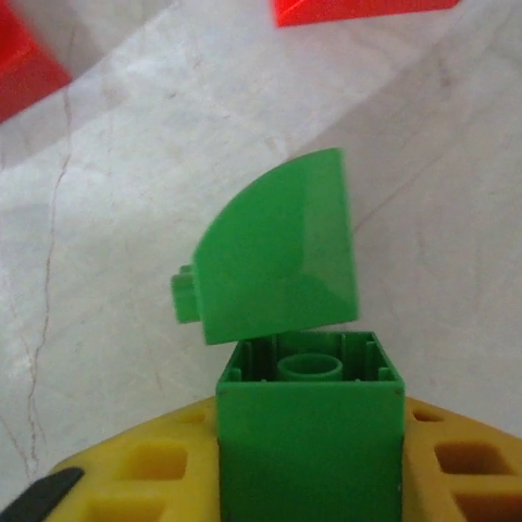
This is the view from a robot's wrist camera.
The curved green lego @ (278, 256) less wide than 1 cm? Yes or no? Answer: no
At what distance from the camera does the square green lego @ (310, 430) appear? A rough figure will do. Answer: 7 cm
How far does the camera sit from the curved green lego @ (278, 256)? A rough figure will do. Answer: 7 cm
